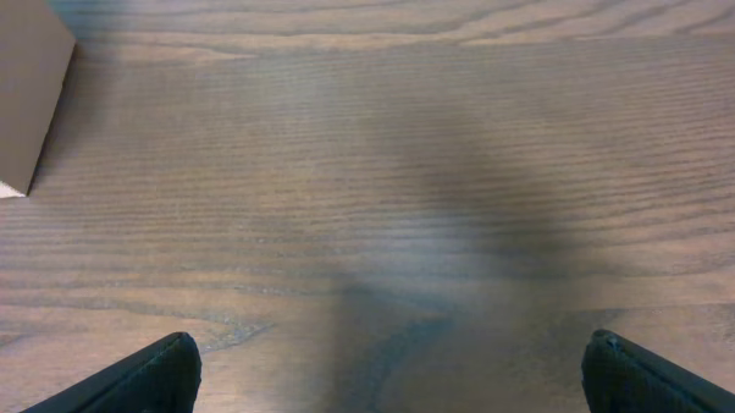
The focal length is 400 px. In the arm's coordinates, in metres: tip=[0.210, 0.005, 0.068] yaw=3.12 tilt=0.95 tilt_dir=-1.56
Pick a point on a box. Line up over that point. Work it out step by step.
Box: pixel (37, 38)
Where the gripper would land: (395, 397)
Offset right in the picture ≈ -0.222 m
Offset up in the picture ≈ 0.200 m
Picture right, in the arm's axes = (cos(yaw), sin(yaw)) = (cos(3.12), sin(3.12)) = (-1.000, 0.022)
Picture up, in the arm's axes = (-sin(yaw), cos(yaw)) = (-0.022, -1.000)
Move = offset right × picture right + offset up × picture up = -0.222 × (-1.000, 0.022) + 0.200 × (-0.022, -1.000) = (0.218, -0.205) m
New position = tip + move = (0.210, 0.005) + (0.218, -0.205) = (0.428, -0.200) m
Distance to move = √(0.218² + (-0.205)²) = 0.299 m
Lined up before the move (within 0.02 m)? 0.299 ≥ 0.02, so no
